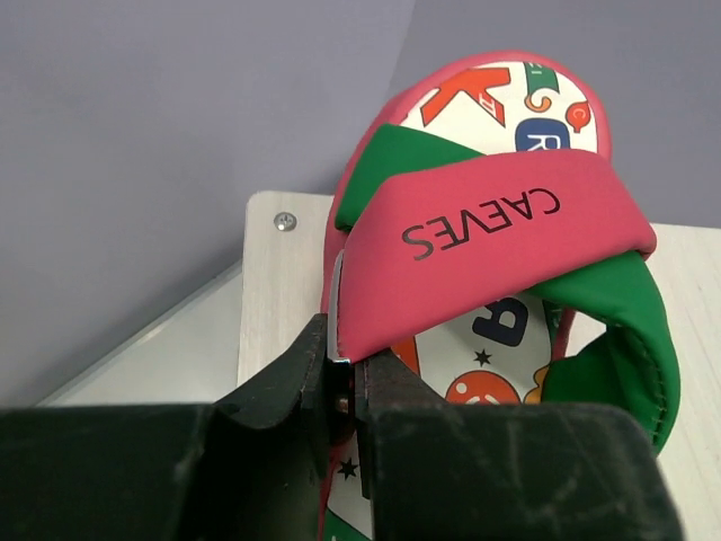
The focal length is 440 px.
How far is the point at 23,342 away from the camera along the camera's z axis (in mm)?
411

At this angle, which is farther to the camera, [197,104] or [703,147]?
[703,147]

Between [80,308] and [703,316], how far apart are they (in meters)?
0.521

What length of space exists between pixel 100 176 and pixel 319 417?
34.5 centimetres

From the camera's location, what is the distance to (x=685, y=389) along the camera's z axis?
0.772ft

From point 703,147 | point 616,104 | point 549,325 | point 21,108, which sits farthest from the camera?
point 616,104

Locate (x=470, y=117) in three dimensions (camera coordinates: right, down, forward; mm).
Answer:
(38, -57, 158)

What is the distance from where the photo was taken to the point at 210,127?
40.0cm

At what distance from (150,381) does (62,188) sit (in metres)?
0.254

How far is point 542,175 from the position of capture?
0.396ft

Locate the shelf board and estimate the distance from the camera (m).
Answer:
(265, 293), 0.206 m

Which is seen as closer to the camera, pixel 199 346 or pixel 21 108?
pixel 21 108

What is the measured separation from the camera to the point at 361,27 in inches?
18.35

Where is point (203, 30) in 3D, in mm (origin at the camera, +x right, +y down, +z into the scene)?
(-118, -180, 320)

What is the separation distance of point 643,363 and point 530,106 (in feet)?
0.321

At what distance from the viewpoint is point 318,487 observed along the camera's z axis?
82 millimetres

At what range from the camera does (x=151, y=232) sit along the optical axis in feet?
1.457

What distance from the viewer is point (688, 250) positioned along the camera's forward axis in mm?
287
